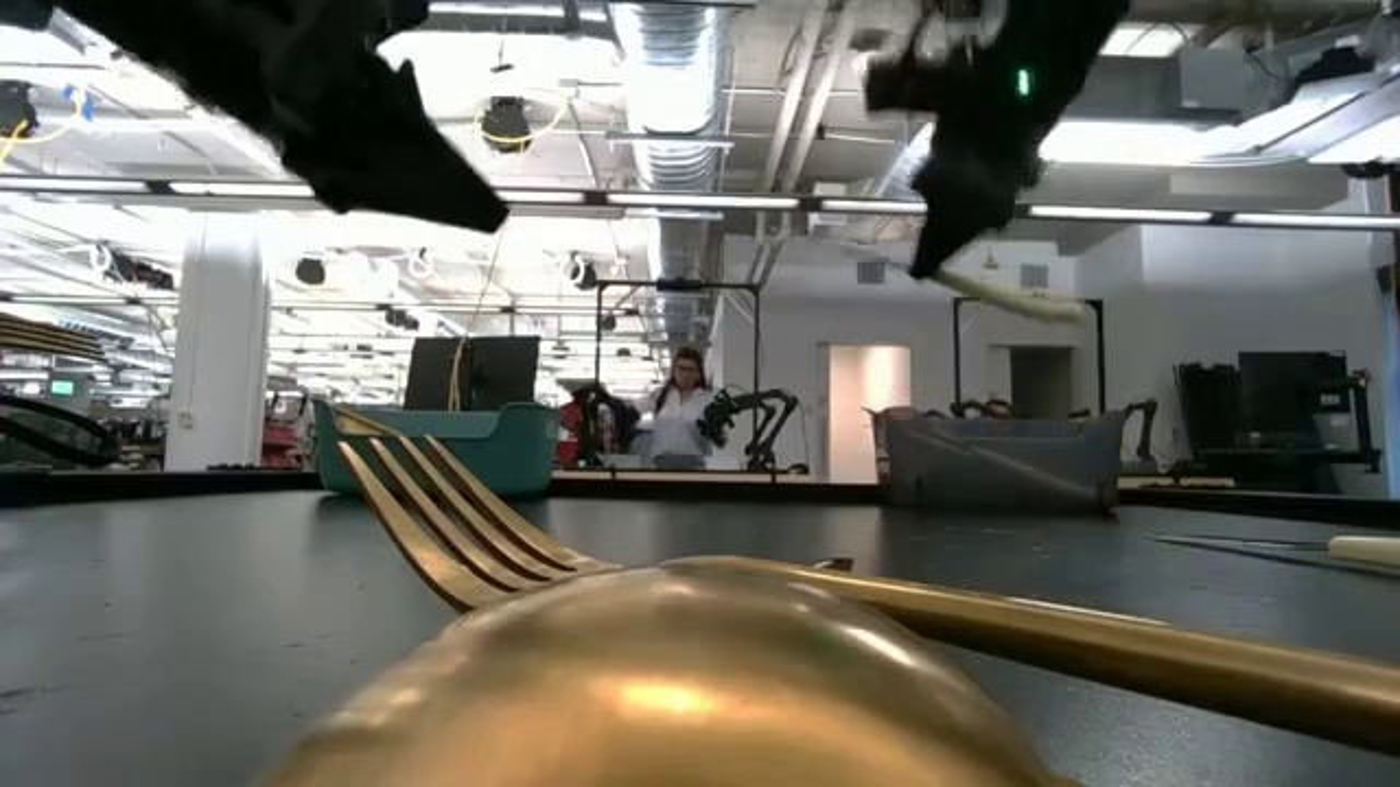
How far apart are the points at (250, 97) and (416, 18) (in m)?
0.101
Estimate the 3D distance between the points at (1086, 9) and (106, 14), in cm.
43.1
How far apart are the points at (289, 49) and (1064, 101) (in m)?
0.359
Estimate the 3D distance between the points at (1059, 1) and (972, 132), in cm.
7.0
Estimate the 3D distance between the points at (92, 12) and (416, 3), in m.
0.131
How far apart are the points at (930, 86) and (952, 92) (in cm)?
1.3
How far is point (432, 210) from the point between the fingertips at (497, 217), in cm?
3.5
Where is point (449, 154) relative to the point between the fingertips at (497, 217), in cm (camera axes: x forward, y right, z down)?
-3.7, -1.2, -2.1
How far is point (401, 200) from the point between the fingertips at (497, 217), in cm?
5.0
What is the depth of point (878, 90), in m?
0.385
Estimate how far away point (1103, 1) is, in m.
0.340
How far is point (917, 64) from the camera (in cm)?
37.1
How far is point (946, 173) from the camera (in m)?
0.342
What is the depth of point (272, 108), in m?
0.262
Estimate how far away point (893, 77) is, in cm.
37.9
